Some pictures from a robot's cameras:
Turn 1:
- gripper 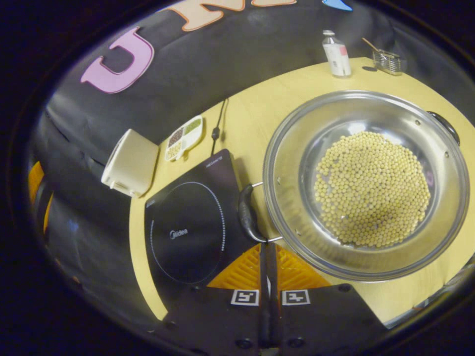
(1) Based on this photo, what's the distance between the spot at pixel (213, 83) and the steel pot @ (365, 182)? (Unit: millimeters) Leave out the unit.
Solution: 493
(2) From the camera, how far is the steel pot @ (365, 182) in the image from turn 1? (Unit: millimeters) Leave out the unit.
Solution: 163
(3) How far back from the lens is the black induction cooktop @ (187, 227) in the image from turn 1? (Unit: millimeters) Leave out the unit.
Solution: 227
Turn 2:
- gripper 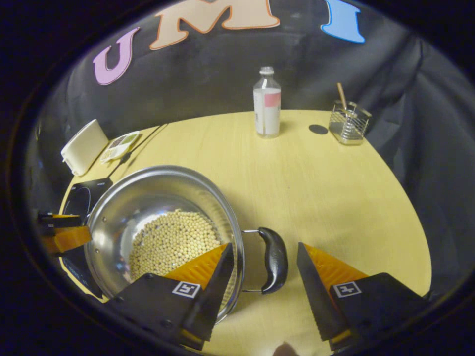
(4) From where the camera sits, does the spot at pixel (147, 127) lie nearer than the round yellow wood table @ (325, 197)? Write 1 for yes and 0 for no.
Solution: 0
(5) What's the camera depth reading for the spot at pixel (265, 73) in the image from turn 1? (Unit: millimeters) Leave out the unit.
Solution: 396
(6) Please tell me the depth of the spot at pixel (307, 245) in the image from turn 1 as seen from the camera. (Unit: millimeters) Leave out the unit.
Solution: 130
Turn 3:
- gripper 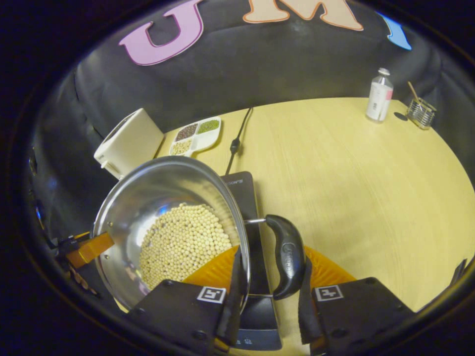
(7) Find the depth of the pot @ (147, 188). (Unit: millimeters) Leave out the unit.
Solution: 224
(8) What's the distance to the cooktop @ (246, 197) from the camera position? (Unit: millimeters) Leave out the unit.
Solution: 220
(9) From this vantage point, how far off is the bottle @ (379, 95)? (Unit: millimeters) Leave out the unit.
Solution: 216
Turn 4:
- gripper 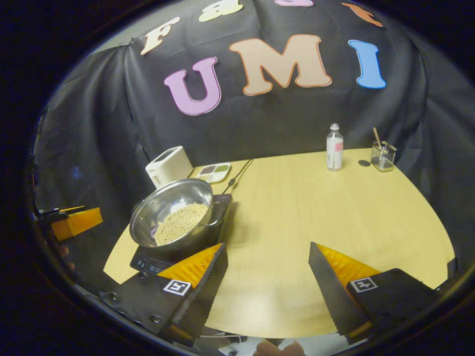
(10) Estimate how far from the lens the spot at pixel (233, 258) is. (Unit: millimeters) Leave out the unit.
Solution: 292
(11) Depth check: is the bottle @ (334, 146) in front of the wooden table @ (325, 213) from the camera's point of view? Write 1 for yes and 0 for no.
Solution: 0
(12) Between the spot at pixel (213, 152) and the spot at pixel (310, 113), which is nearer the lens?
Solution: spot at pixel (310, 113)
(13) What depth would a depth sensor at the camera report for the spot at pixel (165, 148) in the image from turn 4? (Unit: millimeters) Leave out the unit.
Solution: 811
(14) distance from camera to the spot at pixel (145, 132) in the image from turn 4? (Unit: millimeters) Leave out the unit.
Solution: 758
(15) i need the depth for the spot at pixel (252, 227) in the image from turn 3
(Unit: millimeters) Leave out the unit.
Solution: 194
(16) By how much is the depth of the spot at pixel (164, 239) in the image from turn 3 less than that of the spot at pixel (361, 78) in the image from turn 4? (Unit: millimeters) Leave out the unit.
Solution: 141
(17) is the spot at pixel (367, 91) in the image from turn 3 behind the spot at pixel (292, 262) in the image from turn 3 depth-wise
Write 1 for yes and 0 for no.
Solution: 1
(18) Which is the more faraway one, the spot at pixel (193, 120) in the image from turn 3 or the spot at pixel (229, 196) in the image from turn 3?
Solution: spot at pixel (193, 120) in the image from turn 3
